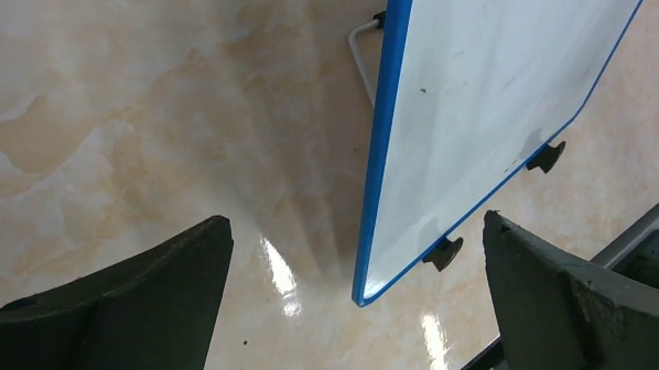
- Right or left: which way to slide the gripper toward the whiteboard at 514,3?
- Right
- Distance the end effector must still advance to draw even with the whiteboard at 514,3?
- 76 mm
